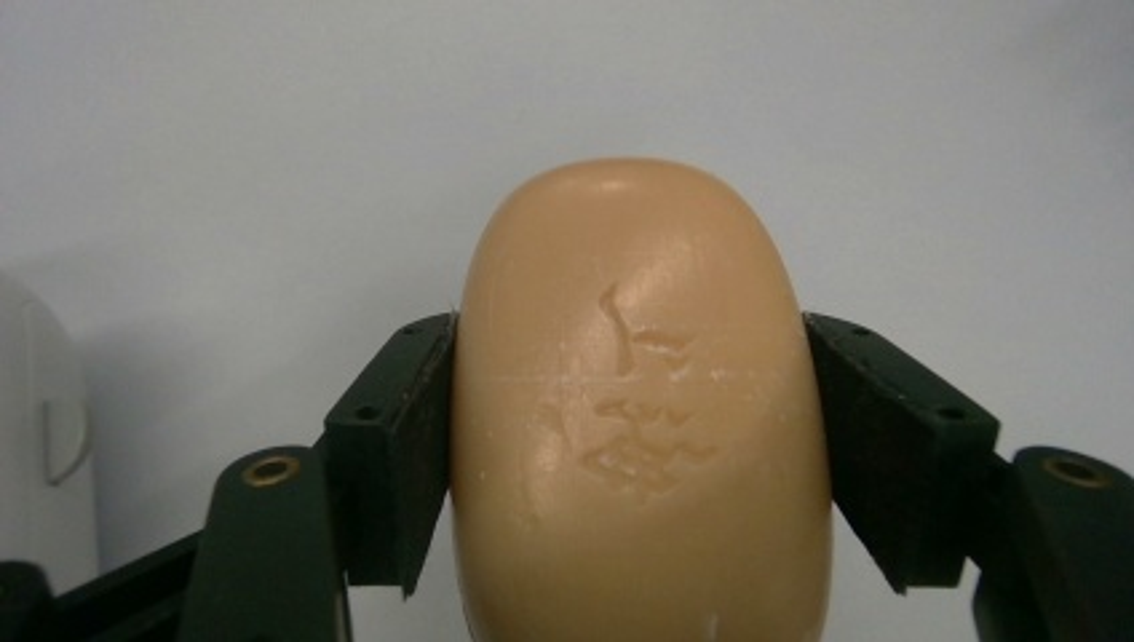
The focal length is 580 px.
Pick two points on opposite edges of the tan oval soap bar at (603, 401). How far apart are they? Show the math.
Physical span ≈ 5.3 cm
Endpoints: (456, 401), (817, 401)
Apparent span = 817 − 456 = 361 px
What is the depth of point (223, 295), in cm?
19.3
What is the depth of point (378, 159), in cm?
22.4
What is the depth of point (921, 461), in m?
0.068
